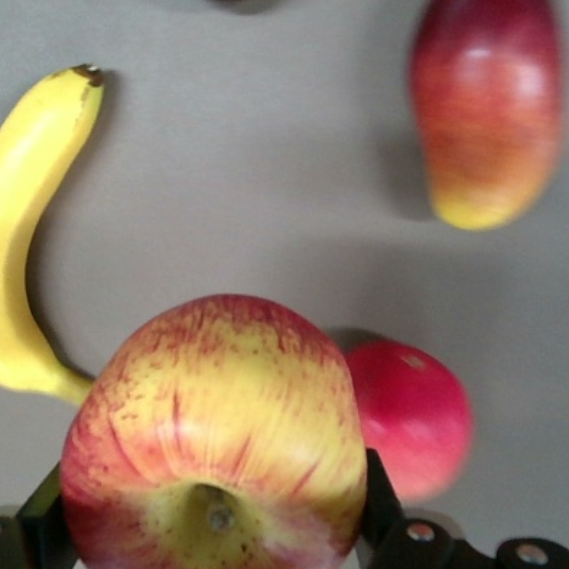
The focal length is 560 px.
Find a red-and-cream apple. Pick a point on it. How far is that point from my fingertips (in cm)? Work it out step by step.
Where the fingertips would meet: pixel (222, 487), depth ≈ 16.4 cm
Red-and-cream apple: pixel (415, 406), depth ≈ 26.9 cm
Forward = object depth - fingertip depth = 26.9 - 16.4 = 10.5 cm
Right of the fingertips ≈ 8.6 cm
Down from the fingertips ≈ 0.0 cm
Straight-line distance = √(forward² + right² + down²) = √(10.5² + 8.6² + 0.0²) = 13.6 cm
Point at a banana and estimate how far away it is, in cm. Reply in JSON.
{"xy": [16, 176], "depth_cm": 27.8}
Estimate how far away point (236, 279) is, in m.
0.32
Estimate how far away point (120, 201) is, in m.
0.32
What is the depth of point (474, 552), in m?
0.11
